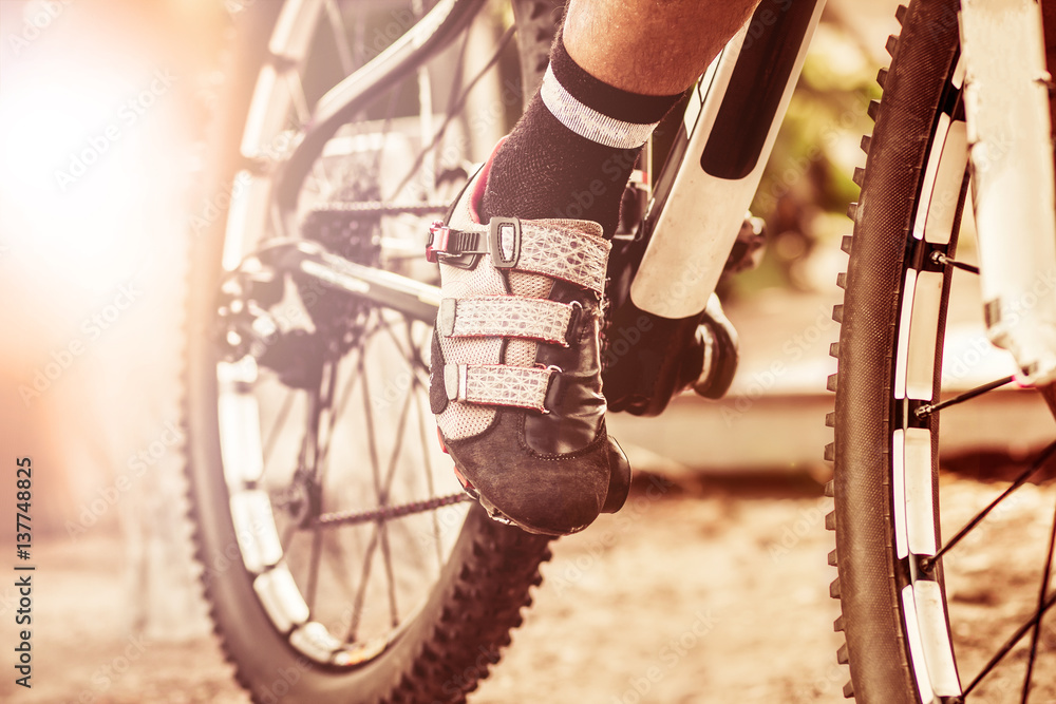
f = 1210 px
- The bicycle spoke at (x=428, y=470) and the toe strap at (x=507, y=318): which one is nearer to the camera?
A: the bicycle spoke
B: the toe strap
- B
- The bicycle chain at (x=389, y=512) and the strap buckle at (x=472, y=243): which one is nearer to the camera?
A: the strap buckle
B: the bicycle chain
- A
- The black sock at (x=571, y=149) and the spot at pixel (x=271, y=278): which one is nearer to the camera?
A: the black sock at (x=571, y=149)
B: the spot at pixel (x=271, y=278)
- A
